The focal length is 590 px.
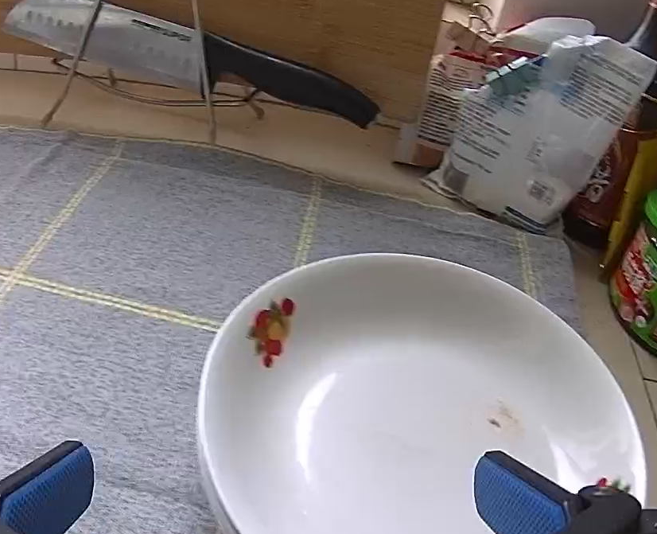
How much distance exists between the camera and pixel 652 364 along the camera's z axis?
331 millimetres

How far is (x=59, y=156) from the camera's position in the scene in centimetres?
38.3

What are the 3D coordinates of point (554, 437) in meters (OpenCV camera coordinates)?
(0.101, 0.073, 0.241)

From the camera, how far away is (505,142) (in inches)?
15.39

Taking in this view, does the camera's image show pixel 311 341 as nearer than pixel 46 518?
No

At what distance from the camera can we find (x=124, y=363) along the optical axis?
10.11 inches

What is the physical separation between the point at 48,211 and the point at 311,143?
8.23 inches

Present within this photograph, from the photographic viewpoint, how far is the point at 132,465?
0.22m

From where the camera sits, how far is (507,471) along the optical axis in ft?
0.37

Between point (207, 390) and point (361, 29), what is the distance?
28.3 cm

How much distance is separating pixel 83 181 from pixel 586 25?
1.249 ft

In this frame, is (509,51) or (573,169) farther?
(509,51)

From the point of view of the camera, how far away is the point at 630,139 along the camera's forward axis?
36.4 centimetres

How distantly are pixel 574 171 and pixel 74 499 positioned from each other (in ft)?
1.19

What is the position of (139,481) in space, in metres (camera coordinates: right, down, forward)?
(-0.073, 0.084, 0.213)

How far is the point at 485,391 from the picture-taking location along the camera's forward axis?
0.860ft

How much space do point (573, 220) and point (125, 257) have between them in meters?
0.32

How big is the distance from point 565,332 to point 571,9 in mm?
307

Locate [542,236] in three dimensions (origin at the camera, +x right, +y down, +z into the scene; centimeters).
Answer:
(14.6, -2.2, 38.7)

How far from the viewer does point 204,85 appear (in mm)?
387

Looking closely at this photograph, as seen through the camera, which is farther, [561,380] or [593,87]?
[593,87]

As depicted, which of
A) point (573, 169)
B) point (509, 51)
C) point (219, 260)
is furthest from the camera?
point (509, 51)

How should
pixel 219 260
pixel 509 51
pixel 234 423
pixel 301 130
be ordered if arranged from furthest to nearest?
pixel 301 130, pixel 509 51, pixel 219 260, pixel 234 423
